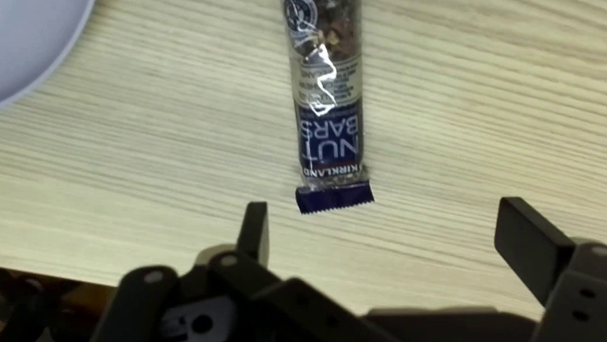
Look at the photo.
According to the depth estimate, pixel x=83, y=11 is 186 mm from the camera.
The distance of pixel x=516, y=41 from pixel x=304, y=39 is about 105 mm.
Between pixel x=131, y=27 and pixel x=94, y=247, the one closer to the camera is pixel x=131, y=27.
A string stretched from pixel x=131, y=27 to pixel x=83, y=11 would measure 23 mm.
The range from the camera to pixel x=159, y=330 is 94 mm.
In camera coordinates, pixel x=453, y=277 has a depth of 316 mm.
